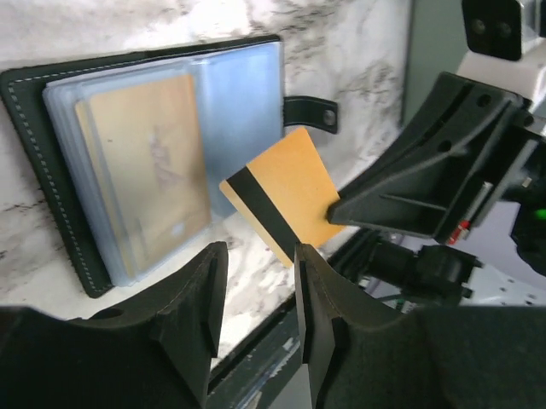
### How wide is the orange-yellow credit card near (286, 204) where the fingers would close on it?
roughly 0.052 m

### I'd like to know which is nearer the camera: the card holder near (34, 162) or the yellowish card near (149, 170).
the card holder

